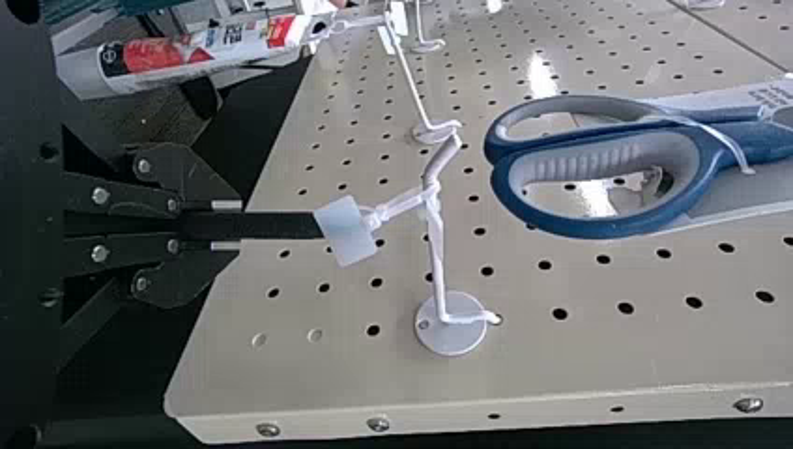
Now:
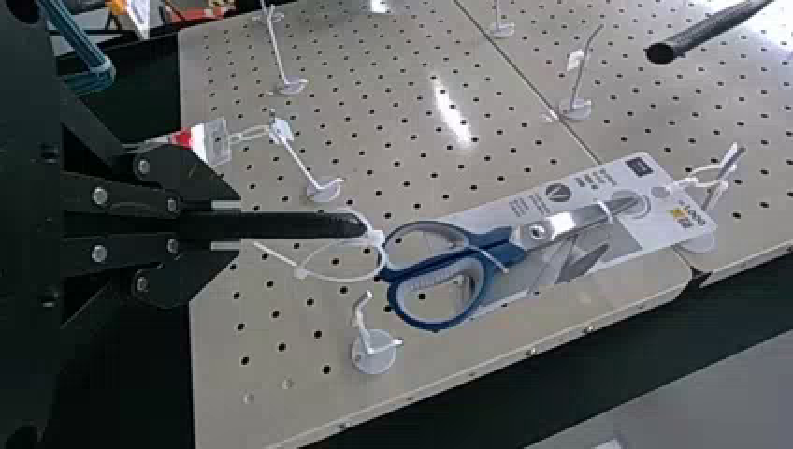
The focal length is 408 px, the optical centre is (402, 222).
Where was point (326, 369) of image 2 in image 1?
[373, 330]
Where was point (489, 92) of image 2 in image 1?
[681, 56]
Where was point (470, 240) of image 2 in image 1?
[670, 112]
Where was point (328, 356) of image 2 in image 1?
[381, 313]
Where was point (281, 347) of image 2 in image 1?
[323, 287]
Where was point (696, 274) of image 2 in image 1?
out of view
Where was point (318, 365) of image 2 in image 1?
[364, 323]
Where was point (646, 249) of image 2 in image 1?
out of view
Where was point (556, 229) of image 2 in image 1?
out of view
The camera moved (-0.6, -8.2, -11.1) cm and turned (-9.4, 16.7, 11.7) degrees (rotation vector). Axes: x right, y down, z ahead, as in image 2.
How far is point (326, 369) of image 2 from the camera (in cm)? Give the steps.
In image 1: (373, 330)
Lens distortion: small
Without the rotation = (373, 330) rotated by (9.4, -16.7, -11.7) degrees = (268, 281)
Shift in y = 281 - 369 = -88 px
Pixels from centre = 281 - 222 = 59 px
Depth = (focal length * move down - pixels from centre * move ahead) / shift = (408 * (-8.2) - 59 * (-11.1)) / (-88) = (-3345.6 - (-654.9)) / (-88) = -2690.7 / (-88) = 30.6 cm
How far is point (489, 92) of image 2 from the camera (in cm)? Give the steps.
In image 1: (681, 56)
Lens distortion: small
Without the rotation = (681, 56) rotated by (9.4, -16.7, -11.7) degrees = (506, -40)
Shift in y = -40 - 92 = -132 px
Pixels from centre = -40 - 222 = -262 px
Depth = (focal length * move down - pixels from centre * move ahead) / shift = (408 * (-8.2) - (-262) * (-11.1)) / (-132) = (-3345.6 - 2908.2) / (-132) = -6253.8 / (-132) = 47.4 cm
